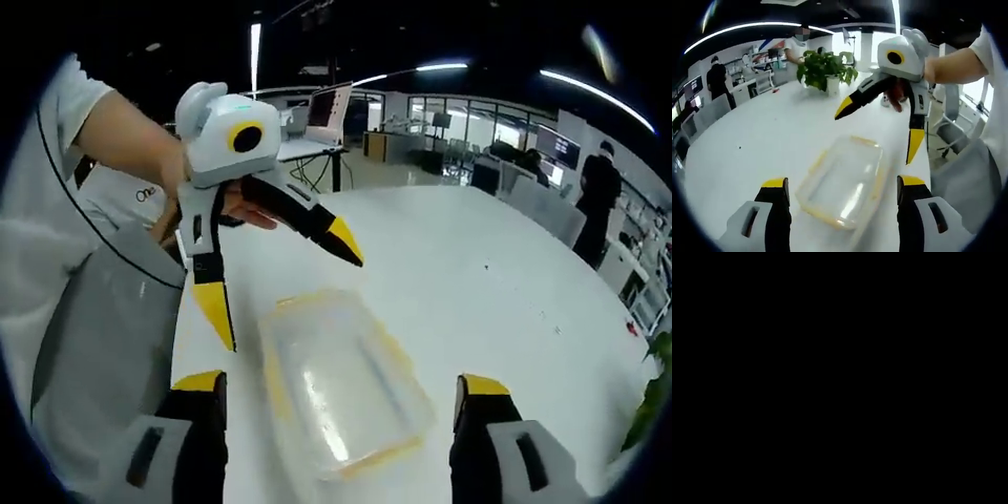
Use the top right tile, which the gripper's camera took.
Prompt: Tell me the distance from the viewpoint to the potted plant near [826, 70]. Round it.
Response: 55 centimetres.

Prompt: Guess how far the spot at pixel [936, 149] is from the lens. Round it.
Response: 115 centimetres.

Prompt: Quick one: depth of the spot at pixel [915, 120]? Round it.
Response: 13 centimetres.

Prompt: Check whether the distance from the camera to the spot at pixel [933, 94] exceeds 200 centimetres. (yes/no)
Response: Yes.

